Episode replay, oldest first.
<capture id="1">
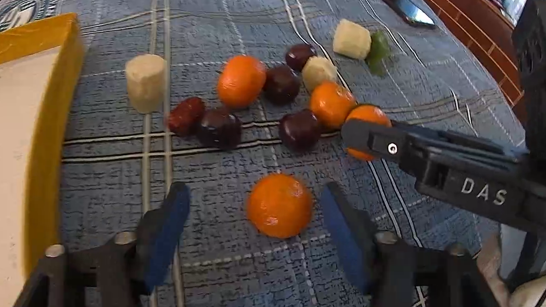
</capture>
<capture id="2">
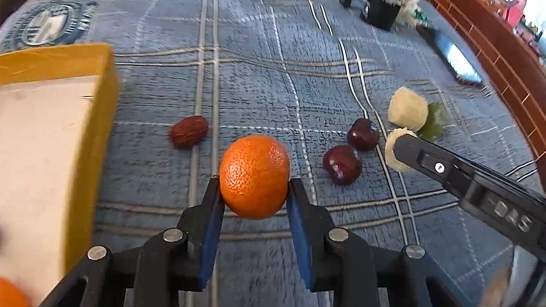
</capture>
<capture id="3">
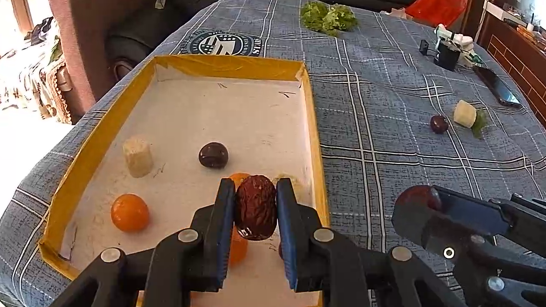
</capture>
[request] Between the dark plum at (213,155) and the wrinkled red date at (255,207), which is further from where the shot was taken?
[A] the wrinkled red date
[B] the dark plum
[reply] [B] the dark plum
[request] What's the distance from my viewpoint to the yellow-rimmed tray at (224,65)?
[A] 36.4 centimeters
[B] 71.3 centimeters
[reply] [A] 36.4 centimeters
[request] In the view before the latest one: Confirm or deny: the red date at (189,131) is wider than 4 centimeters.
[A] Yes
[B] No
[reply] [B] No
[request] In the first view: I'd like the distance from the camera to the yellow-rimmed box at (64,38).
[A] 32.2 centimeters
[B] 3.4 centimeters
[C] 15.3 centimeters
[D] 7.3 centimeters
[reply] [C] 15.3 centimeters
